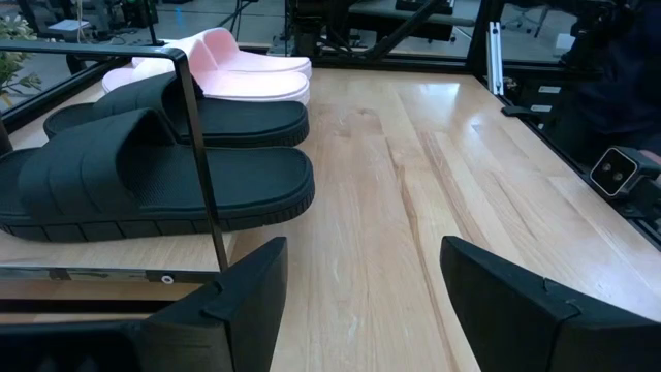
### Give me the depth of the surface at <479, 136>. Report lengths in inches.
approx. 19.0 inches

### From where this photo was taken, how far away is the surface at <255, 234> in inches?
approx. 12.0 inches

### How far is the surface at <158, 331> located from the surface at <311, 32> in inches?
approx. 28.8 inches

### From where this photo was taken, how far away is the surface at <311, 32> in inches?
approx. 27.1 inches

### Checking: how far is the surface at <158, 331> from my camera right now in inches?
approx. 1.6 inches

